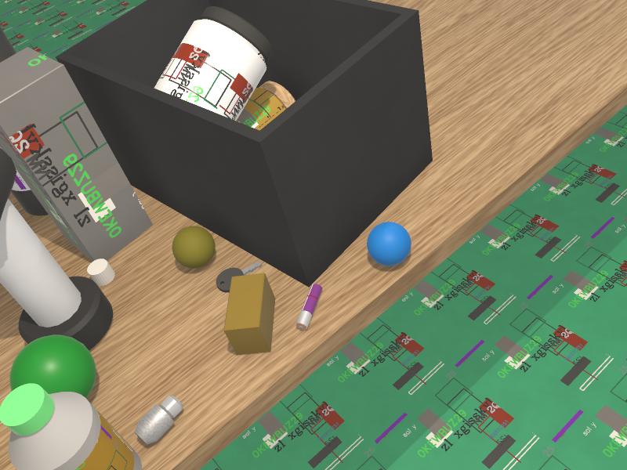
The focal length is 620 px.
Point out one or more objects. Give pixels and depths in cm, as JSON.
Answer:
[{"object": "box", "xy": [66, 157], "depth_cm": 57.5}, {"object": "cap", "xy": [101, 272], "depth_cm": 62.0}, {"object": "plug", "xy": [158, 420], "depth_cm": 48.8}, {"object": "ball", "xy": [389, 244], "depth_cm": 54.3}]

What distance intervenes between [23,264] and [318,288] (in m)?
0.25

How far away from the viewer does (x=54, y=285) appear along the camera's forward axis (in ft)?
1.76

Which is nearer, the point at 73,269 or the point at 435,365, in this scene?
the point at 73,269

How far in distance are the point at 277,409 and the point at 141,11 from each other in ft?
2.76

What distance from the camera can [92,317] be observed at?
56.3 centimetres

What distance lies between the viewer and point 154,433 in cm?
48.5

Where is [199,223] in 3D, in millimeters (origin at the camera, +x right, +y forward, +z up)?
(-121, 664, 12)

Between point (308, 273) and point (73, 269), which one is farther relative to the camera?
point (73, 269)

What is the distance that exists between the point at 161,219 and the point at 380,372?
71.9 cm

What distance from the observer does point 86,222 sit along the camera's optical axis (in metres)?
0.62

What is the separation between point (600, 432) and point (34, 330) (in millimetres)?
960

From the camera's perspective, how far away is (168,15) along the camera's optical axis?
0.69 meters

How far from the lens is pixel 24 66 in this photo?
0.55 meters

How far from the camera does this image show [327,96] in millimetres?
492

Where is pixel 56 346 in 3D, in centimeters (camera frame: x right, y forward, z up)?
(-20.8, 50.4, -9.0)

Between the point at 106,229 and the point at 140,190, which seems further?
the point at 140,190

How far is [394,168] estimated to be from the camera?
60.7cm
